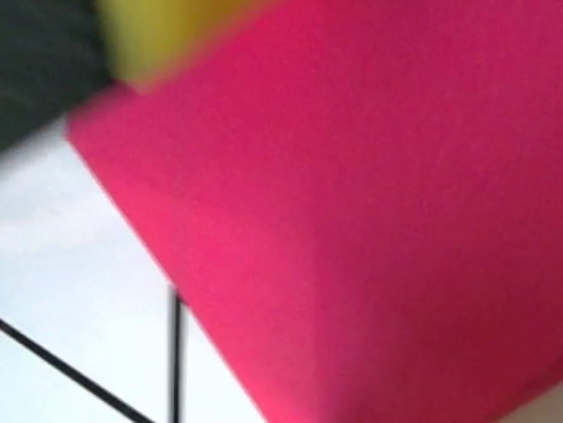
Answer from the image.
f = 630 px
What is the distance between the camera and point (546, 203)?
I'd say 7.7 centimetres.
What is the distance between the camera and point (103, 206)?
I'd say 13.6 centimetres.
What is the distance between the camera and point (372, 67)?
I'd say 8.9 centimetres.
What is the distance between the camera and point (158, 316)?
I'd say 13.1 centimetres.
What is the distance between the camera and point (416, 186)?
I'd say 8.8 centimetres.
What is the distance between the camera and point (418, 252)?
I'd say 8.9 centimetres.
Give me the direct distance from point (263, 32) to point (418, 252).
It's about 4.1 centimetres.
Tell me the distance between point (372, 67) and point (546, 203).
Best guess: 3.0 centimetres.
